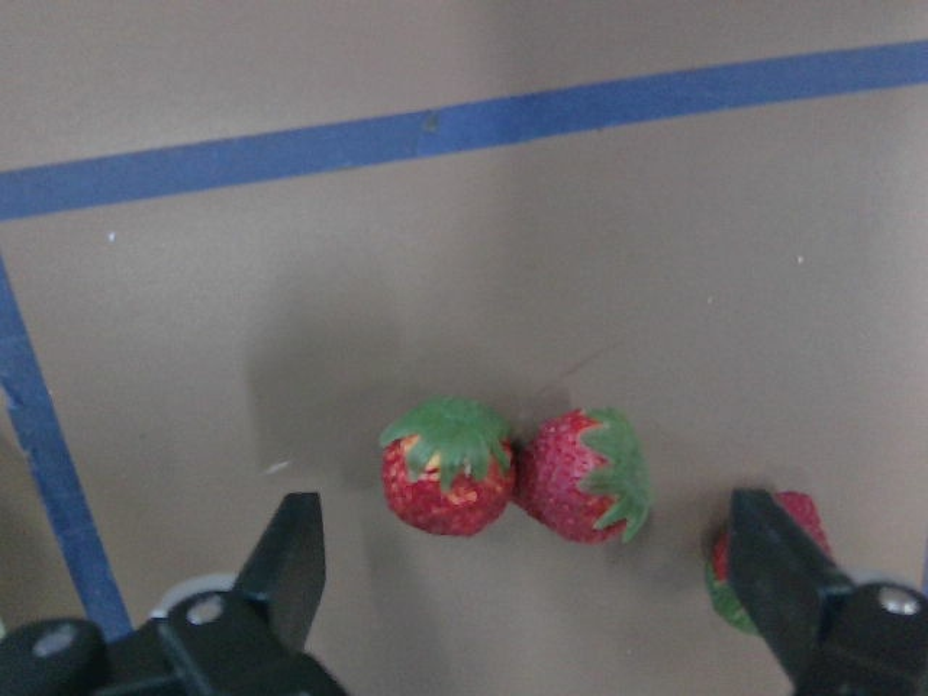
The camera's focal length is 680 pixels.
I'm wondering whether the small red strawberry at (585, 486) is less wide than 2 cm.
No

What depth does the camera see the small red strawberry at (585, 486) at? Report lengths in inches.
5.9 in

